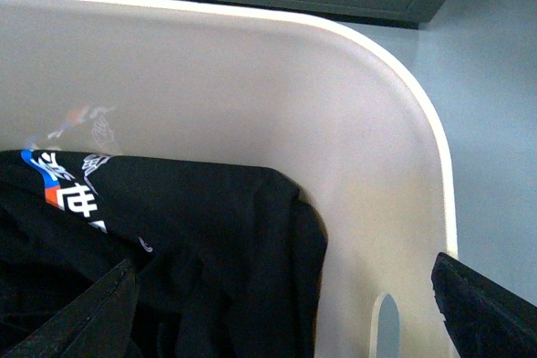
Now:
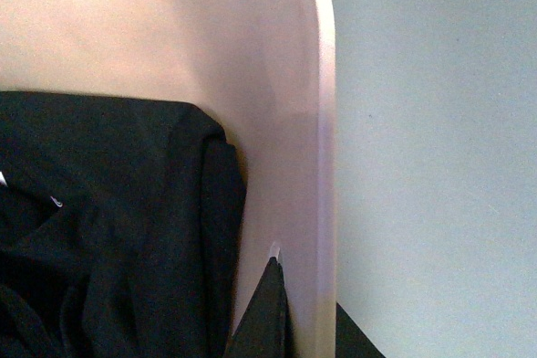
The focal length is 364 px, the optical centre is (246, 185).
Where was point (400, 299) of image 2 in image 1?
hidden
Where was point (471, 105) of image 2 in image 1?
out of view
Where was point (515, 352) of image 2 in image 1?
out of view
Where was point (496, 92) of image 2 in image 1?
out of view
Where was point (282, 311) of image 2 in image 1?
on the gripper
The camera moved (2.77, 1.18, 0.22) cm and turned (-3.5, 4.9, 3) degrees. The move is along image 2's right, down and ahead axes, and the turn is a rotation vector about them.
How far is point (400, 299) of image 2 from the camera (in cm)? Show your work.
Same point in image 1: hidden, so can't triangulate
Estimated depth: about 33.4 cm
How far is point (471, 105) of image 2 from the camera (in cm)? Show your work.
Same point in image 1: out of view, so can't triangulate
Estimated depth: about 37.4 cm
